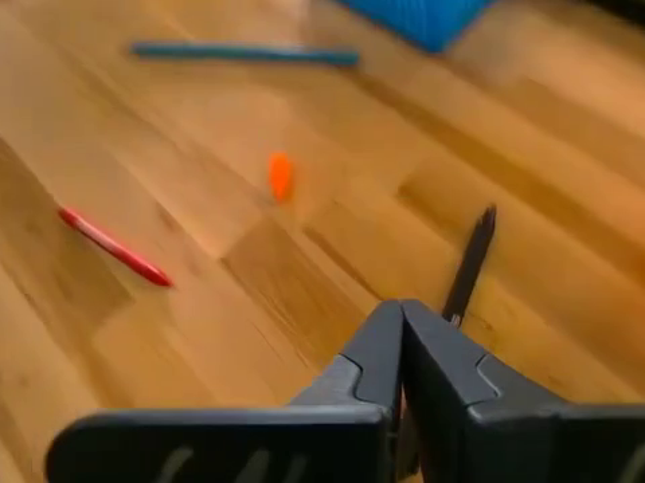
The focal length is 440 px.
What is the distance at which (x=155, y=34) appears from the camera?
314 millimetres

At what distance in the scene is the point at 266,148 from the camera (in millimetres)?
259

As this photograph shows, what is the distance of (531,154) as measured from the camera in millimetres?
226

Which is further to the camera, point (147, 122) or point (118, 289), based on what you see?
point (147, 122)

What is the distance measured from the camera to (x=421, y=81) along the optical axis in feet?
0.845

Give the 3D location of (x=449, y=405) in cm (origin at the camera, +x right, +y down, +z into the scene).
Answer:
(1.9, 2.5, 6.4)

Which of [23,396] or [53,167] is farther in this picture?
[53,167]

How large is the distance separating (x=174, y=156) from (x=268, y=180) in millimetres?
63

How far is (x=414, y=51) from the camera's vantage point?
0.875 feet

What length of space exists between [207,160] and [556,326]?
20.9 centimetres

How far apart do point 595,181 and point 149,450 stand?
0.790 ft

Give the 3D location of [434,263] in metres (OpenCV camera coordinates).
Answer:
(0.056, 0.011, 0.214)

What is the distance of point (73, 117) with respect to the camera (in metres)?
0.298

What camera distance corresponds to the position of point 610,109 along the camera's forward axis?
0.745 feet

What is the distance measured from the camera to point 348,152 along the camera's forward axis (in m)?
0.248

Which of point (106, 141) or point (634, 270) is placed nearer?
point (634, 270)

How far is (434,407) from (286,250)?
0.543 ft

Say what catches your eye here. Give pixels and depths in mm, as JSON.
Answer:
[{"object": "orange-pink eraser", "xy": [278, 175], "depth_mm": 250}, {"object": "red crayon", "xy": [112, 247], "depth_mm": 250}, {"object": "black pen", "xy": [472, 255], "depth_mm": 211}]
